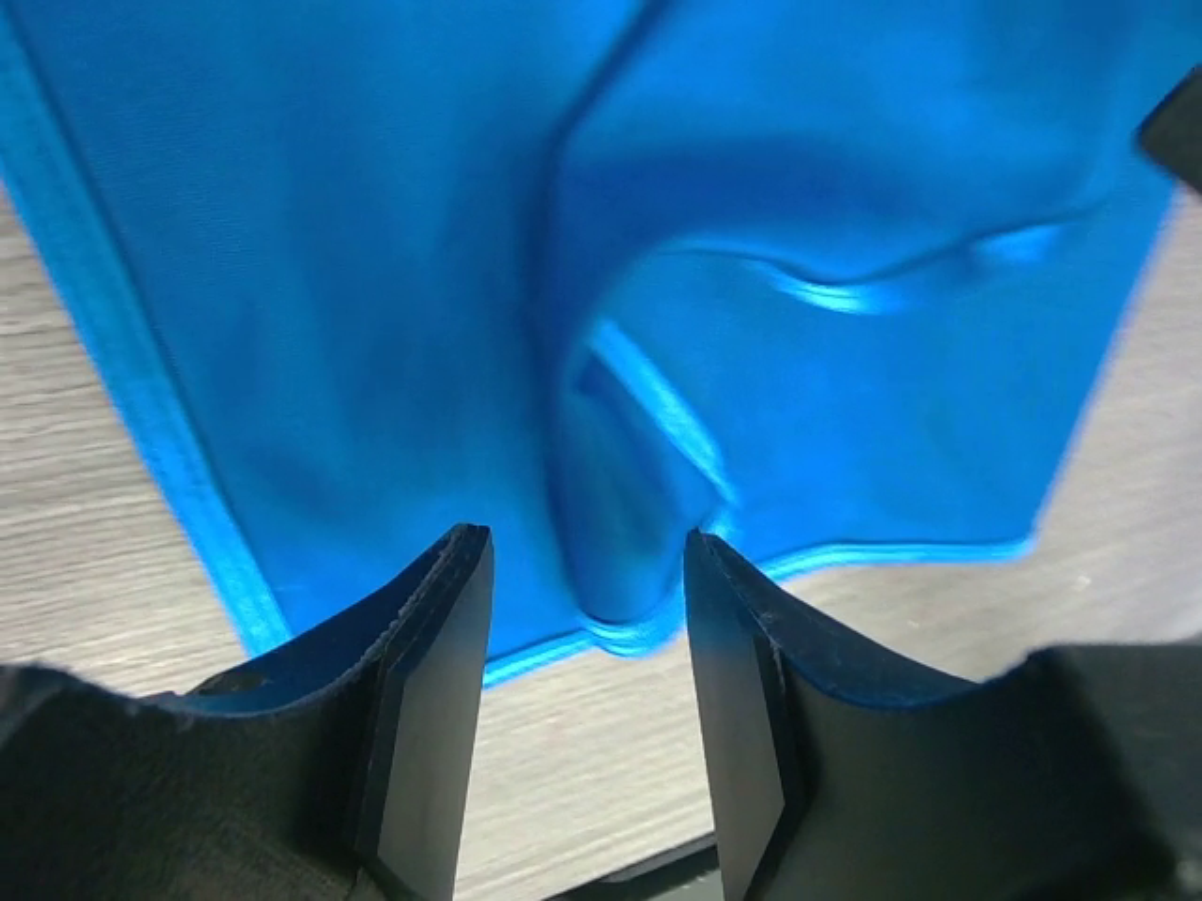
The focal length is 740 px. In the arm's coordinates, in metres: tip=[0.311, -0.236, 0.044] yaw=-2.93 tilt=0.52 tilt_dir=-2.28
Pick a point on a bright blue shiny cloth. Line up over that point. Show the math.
Bright blue shiny cloth: pixel (594, 280)
Where the gripper would land: (536, 473)
Error right in the picture ≈ 0.013 m
Error up in the picture ≈ 0.045 m
Picture right, in the arm's axes = (cos(yaw), sin(yaw)) = (cos(-2.93), sin(-2.93)) = (-0.978, -0.210)
Picture up, in the arm's axes = (-sin(yaw), cos(yaw)) = (0.210, -0.978)
Move = error right × picture right + error up × picture up = 0.013 × (-0.978, -0.210) + 0.045 × (0.210, -0.978) = (-0.003, -0.047) m
Target = tip + move = (0.311, -0.236) + (-0.003, -0.047) = (0.308, -0.283) m
Length of the move = √((-0.003)² + (-0.047)²) = 0.047 m
Lined up already (within 0.02 m)? 0.047 ≥ 0.02, so no
